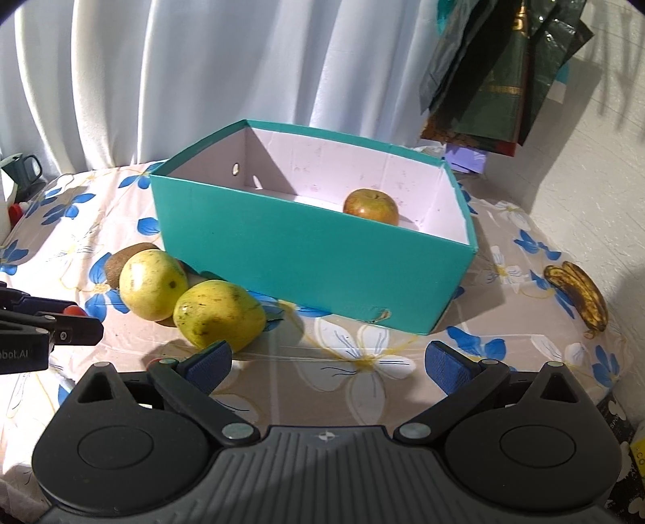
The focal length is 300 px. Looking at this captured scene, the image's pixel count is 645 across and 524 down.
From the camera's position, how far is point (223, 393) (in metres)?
0.210

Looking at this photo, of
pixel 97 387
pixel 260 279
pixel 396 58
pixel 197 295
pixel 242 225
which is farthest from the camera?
pixel 396 58

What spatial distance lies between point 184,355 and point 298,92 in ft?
1.691

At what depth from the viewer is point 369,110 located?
56.7 cm

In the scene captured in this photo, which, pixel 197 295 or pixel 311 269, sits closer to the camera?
pixel 197 295

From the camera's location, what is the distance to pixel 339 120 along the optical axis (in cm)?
57.1

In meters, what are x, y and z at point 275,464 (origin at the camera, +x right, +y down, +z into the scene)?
(-0.009, 0.035, 0.046)

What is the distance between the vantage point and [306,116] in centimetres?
56.1

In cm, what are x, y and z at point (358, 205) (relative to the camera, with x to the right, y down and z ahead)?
(3.7, -7.6, 34.3)

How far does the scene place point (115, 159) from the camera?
0.460 m

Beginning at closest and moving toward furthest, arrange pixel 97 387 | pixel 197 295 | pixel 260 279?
pixel 97 387 → pixel 197 295 → pixel 260 279

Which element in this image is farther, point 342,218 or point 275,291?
point 275,291

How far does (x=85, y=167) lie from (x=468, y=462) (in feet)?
2.338

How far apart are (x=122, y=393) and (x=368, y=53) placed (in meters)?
0.627

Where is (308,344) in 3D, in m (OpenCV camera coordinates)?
(-0.016, 0.063, 0.257)

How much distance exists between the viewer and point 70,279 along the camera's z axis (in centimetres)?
25.7

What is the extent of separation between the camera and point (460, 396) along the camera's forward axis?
6.8 centimetres

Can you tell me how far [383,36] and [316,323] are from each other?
1.781 ft

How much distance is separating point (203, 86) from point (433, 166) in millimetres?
423

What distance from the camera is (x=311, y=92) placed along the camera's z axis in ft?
1.724

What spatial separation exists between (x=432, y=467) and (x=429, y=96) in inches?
19.60

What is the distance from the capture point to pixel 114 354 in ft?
0.691

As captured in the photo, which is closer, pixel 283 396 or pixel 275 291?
pixel 283 396
